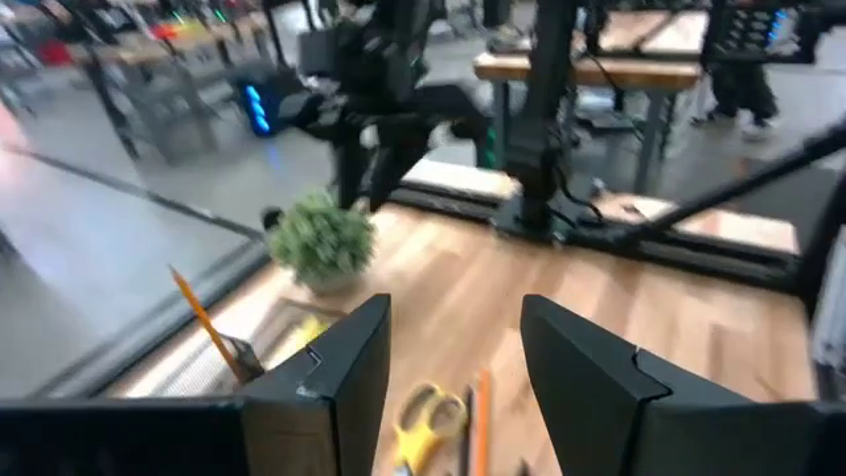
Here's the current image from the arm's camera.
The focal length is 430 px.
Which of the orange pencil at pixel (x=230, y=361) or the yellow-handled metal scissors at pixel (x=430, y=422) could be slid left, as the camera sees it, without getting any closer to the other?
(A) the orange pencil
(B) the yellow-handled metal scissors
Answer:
(A) the orange pencil
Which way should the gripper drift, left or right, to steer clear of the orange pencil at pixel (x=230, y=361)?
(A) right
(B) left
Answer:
(A) right
